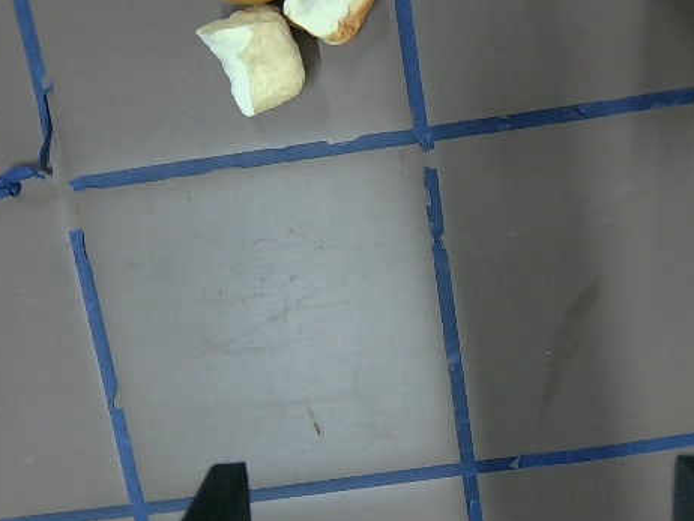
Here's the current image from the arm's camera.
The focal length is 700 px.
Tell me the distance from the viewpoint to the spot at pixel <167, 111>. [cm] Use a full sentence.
Seen from the camera, the spot at pixel <167, 111> lies at a depth of 45.8 cm.
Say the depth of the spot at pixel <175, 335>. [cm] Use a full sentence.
The distance from the camera to the spot at pixel <175, 335> is 49.2 cm.
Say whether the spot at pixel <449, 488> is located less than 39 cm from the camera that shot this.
no
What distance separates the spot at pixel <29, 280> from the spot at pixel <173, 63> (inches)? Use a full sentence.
A straight line from the spot at pixel <29, 280> to the spot at pixel <173, 63> would be 7.0 in long.
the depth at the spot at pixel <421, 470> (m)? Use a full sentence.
From the lens, the spot at pixel <421, 470> is about 0.501 m away.
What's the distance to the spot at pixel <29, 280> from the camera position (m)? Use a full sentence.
The spot at pixel <29, 280> has a depth from the camera of 0.491 m.
